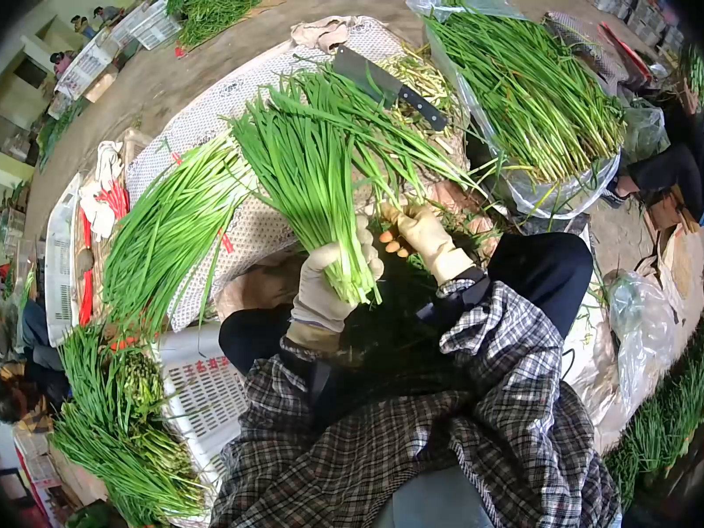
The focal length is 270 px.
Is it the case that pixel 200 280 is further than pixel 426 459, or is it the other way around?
pixel 200 280

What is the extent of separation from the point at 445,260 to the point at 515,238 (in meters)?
0.279

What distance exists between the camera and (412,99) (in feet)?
1.234

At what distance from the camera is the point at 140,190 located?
1.625 feet

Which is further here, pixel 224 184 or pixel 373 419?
pixel 224 184

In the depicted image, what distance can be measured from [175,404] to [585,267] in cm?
81.5

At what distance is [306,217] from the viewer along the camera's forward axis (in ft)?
1.173

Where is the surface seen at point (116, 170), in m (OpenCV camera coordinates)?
(-0.664, -0.269, 0.509)

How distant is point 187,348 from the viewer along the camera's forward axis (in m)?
0.572

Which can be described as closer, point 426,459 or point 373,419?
point 426,459

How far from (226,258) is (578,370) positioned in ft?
3.531

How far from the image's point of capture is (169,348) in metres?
0.515

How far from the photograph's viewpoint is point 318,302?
1.122ft

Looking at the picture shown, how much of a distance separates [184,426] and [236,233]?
17.66 inches

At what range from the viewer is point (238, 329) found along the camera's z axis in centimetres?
37.8

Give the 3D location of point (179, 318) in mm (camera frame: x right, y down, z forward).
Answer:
(-354, 112, 466)

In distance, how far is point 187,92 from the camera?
1.066m

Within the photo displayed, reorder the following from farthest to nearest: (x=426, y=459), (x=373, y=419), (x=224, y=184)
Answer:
(x=224, y=184) > (x=373, y=419) > (x=426, y=459)

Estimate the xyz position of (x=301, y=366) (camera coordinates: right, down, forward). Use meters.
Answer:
(-0.067, 0.135, 0.335)

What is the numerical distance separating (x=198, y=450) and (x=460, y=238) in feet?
2.788

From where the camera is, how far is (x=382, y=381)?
40.1 cm

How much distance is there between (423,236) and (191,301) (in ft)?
1.452

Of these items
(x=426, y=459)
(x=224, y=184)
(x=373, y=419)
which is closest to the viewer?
(x=426, y=459)
